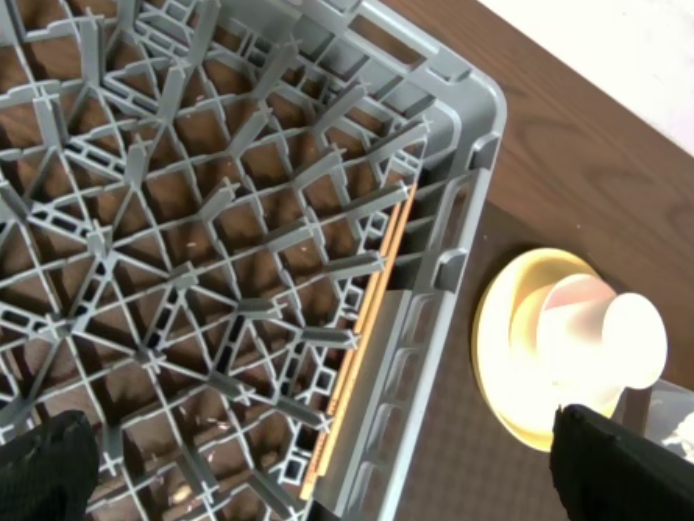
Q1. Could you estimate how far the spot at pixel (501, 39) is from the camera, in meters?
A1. About 0.531 meters.

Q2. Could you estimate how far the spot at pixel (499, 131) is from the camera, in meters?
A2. About 0.377 meters.

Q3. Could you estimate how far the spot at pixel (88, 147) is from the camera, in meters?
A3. About 0.331 meters.

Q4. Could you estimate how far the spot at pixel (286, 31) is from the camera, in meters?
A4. About 0.381 meters.

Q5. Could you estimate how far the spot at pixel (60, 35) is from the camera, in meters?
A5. About 0.335 meters.

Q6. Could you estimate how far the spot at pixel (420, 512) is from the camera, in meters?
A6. About 0.420 meters.

